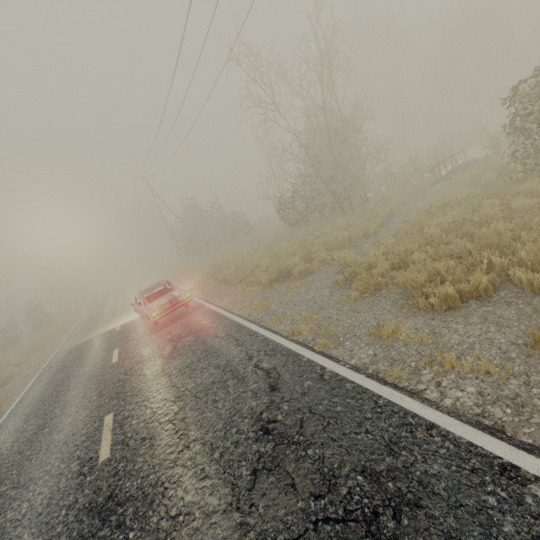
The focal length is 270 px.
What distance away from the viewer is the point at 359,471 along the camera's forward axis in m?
2.68

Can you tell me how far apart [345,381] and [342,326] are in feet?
5.70

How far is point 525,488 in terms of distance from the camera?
2111mm

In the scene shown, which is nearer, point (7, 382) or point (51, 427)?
point (51, 427)

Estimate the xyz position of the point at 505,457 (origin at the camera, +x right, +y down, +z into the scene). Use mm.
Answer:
(2051, 1632, 2348)

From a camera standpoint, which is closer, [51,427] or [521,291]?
[521,291]

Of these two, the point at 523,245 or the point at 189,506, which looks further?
the point at 523,245

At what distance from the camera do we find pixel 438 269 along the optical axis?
5691 millimetres

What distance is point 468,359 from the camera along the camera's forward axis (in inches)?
140

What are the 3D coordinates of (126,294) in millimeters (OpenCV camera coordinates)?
(-14577, 2437, 27359)

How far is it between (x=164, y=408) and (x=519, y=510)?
16.4 feet

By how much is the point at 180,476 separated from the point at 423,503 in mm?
2796

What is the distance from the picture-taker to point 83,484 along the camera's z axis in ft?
13.3

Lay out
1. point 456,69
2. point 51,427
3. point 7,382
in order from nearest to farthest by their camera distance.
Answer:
point 51,427 → point 7,382 → point 456,69

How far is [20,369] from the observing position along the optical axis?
602 inches

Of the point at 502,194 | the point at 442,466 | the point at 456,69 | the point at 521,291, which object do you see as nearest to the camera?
the point at 442,466

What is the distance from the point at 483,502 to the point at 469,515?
0.16 m

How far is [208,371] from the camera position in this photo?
5.74 metres

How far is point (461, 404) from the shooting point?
3070 millimetres

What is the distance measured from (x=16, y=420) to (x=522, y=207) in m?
15.3

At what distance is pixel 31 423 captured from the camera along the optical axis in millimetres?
7094

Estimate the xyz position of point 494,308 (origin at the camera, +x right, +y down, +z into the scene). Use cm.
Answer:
(359, 61, 431)
